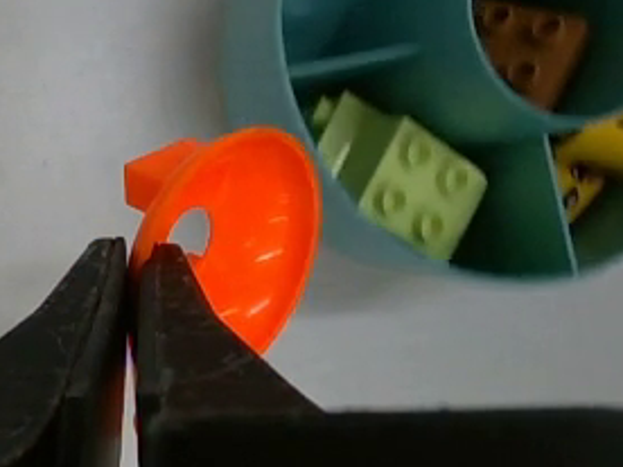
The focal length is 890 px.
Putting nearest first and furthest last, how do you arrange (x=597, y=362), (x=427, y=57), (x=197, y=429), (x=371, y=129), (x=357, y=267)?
(x=197, y=429), (x=427, y=57), (x=371, y=129), (x=357, y=267), (x=597, y=362)

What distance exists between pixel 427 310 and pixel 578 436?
32.5 cm

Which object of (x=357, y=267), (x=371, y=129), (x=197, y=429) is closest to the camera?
(x=197, y=429)

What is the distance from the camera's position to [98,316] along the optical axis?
10.7 cm

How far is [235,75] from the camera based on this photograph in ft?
0.915

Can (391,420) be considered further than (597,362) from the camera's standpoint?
No

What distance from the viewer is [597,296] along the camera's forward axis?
38.5 centimetres

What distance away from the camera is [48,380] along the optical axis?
8.5cm

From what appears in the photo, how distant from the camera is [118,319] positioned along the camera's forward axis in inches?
4.89

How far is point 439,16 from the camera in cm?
24.2

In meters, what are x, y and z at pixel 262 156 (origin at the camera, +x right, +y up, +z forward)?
(-0.009, 0.014, 0.158)

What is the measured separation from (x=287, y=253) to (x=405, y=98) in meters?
0.112

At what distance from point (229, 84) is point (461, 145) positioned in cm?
7.7

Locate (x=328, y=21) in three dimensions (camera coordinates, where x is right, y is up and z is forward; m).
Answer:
(0.006, 0.077, 0.322)

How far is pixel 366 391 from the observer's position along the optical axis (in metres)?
0.351

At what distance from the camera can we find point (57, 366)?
8.9 cm

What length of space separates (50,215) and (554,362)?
20.9cm

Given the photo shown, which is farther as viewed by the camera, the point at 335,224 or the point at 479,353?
the point at 479,353

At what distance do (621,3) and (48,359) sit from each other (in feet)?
0.729

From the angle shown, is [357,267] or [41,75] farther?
[357,267]

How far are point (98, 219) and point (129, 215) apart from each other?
0.038ft

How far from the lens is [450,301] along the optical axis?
363 mm

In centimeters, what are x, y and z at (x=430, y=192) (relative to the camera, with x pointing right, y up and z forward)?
(3.4, 1.3, 27.4)
